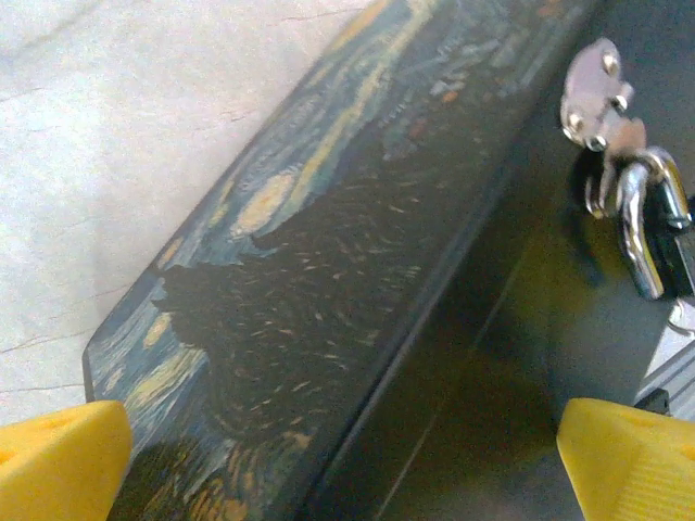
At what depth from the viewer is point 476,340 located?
7.4 centimetres

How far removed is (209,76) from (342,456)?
0.208 meters

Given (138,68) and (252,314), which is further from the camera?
(138,68)

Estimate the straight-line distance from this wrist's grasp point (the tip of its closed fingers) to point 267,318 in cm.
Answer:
2.8

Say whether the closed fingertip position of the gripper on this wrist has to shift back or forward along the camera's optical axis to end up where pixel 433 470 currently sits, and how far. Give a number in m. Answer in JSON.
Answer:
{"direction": "back", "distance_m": 0.020}

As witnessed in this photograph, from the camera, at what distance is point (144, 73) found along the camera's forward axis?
0.200m

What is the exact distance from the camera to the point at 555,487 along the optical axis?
9.7cm

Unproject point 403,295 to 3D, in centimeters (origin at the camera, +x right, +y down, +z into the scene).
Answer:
(1.0, 0.6, 6.9)

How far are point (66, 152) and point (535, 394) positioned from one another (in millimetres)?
205

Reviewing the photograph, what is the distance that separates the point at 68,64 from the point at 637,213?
0.718 feet

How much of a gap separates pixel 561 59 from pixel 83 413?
11.2 cm

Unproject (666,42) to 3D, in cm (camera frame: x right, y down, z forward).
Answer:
(6.9, -4.6, 9.0)

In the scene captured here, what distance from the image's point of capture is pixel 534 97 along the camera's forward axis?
7.4cm

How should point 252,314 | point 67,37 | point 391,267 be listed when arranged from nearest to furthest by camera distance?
point 391,267
point 252,314
point 67,37

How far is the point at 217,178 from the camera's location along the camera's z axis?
22.2 cm

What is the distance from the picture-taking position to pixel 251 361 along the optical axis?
0.288ft

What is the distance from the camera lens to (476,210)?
7.0 cm

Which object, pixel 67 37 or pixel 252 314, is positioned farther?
pixel 67 37

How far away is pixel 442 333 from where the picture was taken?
69mm

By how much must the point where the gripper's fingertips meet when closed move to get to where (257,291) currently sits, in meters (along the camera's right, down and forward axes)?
(-0.021, -0.028, 0.013)

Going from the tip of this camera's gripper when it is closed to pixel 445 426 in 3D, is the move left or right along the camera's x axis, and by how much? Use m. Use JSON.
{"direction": "right", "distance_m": 0.017}

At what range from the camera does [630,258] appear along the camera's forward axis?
89 millimetres

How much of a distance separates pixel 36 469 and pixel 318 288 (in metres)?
0.055

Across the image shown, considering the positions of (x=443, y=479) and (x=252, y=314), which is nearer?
(x=443, y=479)

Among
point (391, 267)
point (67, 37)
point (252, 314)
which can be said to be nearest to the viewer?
point (391, 267)

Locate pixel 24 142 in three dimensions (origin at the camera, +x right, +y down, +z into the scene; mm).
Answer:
(-135, -51, 179)

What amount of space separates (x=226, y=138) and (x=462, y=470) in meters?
0.196
